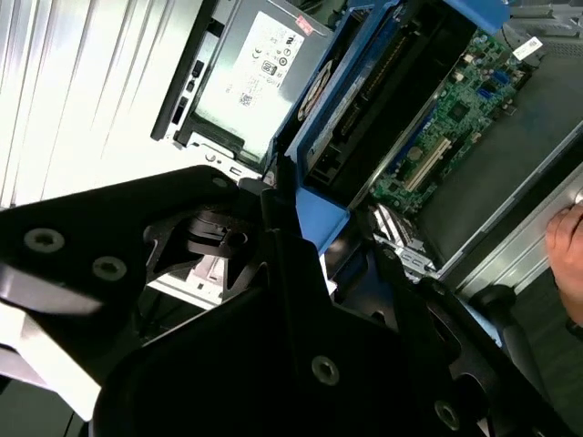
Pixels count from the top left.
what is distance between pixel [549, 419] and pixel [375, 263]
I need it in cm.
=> around 5.7 cm
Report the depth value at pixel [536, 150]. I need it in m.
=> around 0.362 m
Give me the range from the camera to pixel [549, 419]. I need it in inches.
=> around 3.4 in
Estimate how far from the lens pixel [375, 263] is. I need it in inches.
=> around 4.5 in
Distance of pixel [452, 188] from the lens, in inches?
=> around 19.0 in
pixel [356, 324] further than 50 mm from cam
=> yes
